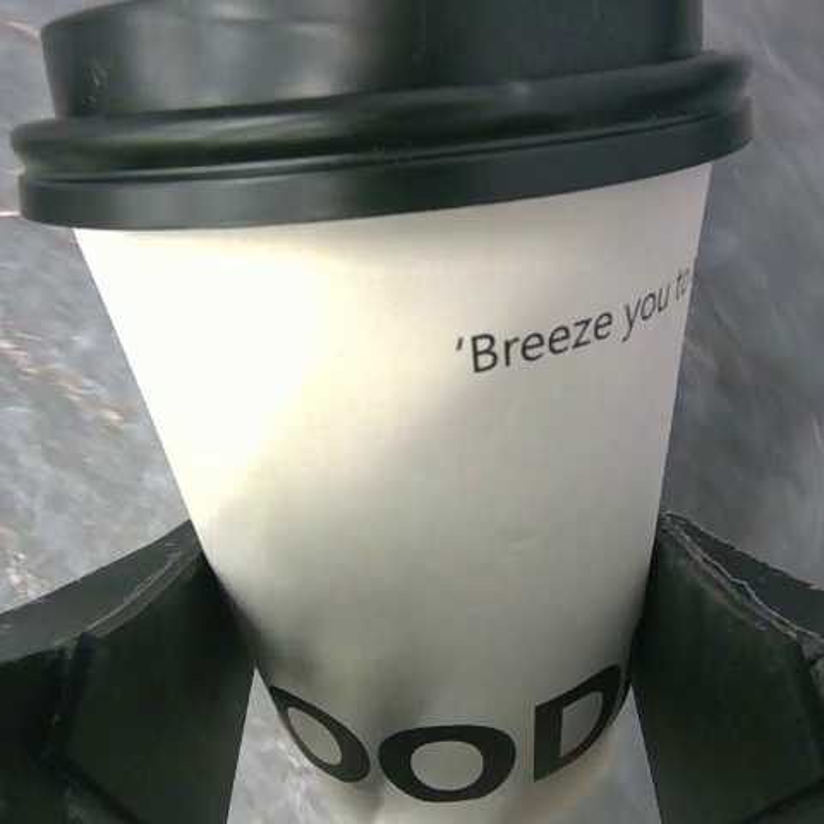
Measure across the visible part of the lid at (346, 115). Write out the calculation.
Real size ≈ 7.1 cm
Opposite edges: (55, 115), (749, 115)
Size in the image = 749 − 55 = 694 px
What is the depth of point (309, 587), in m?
0.091
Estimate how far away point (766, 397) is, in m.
0.184
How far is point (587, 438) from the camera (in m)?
0.083
